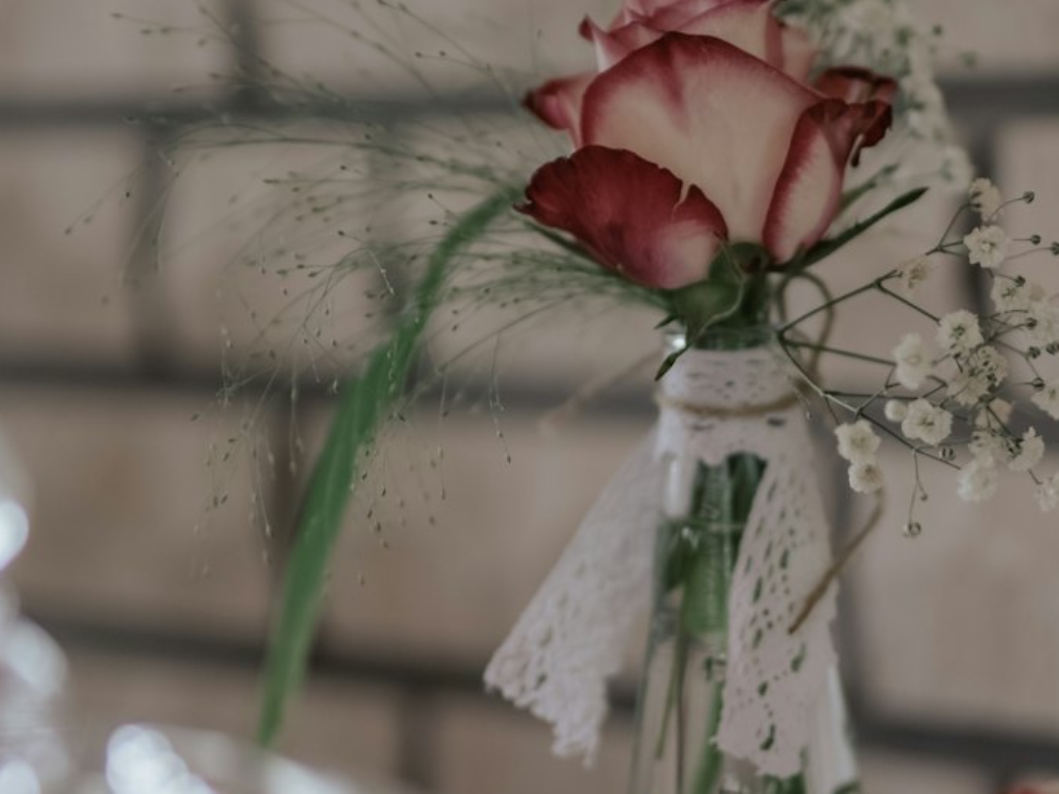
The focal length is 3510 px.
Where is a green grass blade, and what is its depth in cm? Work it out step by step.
Location: (347, 463)
Opposite edges: (259, 736), (489, 195)
Span in the image = sqrt((489 - 259)^2 + (736 - 195)^2) = 588 px
Physical span: about 10.3 cm
Depth = focal length * physical span / span in the image = 3510 * 10.3 / 588 = 61.5 cm
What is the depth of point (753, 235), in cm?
54.2
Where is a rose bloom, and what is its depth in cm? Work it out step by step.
Location: (700, 134)
Opposite edges: (529, 190), (884, 79)
Span in the image = sqrt((884 - 529)^2 + (190 - 79)^2) = 372 px
Physical span: about 5.7 cm
Depth = focal length * physical span / span in the image = 3510 * 5.7 / 372 = 53.8 cm
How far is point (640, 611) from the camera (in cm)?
58.8
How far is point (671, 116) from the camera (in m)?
0.530
